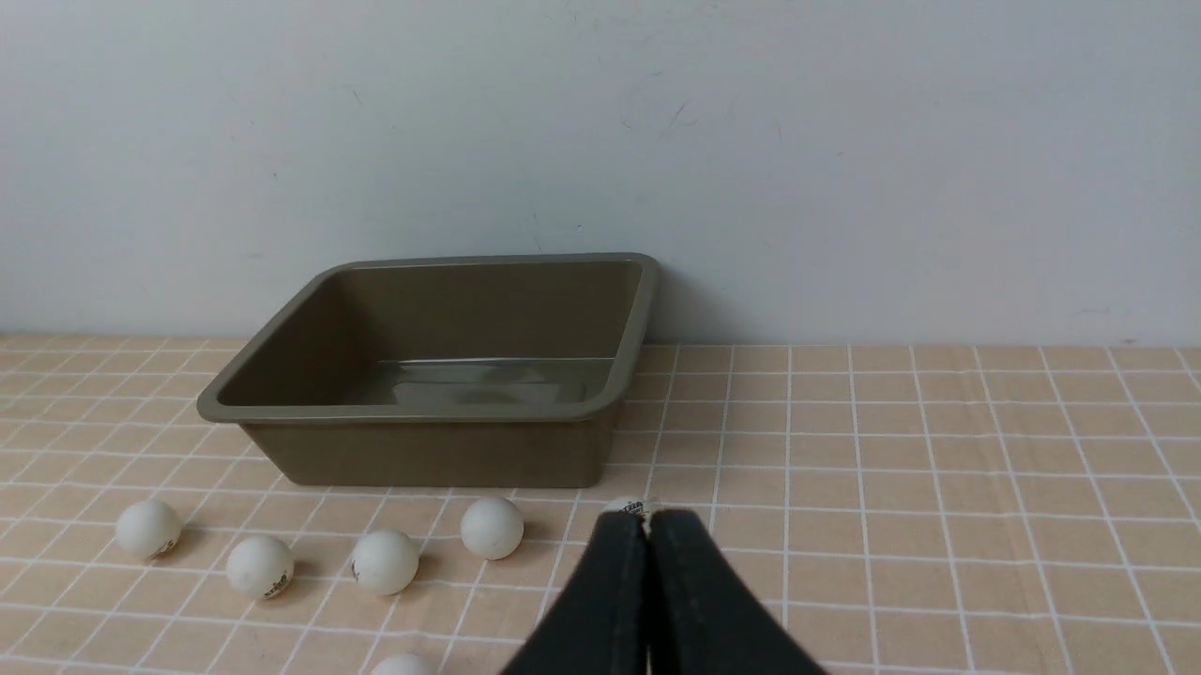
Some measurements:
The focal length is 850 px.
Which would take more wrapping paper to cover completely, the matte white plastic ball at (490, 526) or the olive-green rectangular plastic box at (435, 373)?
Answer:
the olive-green rectangular plastic box
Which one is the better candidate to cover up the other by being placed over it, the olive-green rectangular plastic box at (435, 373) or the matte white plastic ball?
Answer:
the olive-green rectangular plastic box
